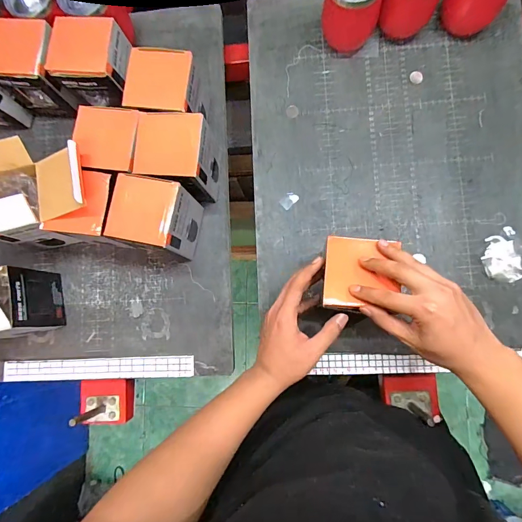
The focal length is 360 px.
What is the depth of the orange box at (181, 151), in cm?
53.8
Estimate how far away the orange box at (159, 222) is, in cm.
53.9
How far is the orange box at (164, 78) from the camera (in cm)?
55.4
